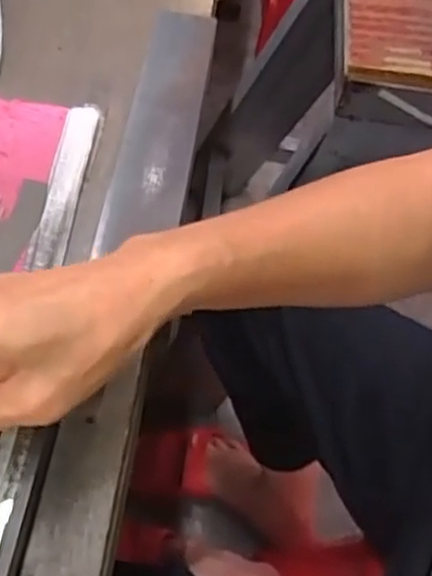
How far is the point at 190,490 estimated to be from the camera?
1.06 m

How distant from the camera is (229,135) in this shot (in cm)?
113.5

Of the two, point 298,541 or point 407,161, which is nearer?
point 407,161

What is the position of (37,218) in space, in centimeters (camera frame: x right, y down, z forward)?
(-10.9, -4.3, 43.2)

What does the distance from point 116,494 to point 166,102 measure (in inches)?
9.99

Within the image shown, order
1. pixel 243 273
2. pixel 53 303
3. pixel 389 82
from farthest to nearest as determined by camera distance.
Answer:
1. pixel 389 82
2. pixel 243 273
3. pixel 53 303

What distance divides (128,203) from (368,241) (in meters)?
0.15

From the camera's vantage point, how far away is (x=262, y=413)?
33.45 inches

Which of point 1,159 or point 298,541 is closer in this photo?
point 1,159

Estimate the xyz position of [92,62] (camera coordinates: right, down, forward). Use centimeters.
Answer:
(-9.4, -17.1, 52.0)

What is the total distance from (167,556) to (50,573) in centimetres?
66.0

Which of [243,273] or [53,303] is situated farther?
[243,273]

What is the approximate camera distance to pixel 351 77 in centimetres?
59.8

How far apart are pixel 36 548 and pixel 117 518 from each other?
4.1 cm

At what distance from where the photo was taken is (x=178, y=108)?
1.609 feet

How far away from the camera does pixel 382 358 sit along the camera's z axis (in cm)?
60.7

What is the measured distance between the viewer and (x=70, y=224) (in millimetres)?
437

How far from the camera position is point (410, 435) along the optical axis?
1.912ft

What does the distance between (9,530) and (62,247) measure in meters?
0.16

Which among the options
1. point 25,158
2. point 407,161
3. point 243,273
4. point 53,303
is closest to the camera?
point 53,303

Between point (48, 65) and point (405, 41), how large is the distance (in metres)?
0.31

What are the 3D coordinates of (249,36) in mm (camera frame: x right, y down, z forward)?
(77, -552, 1512)

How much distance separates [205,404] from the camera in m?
1.17
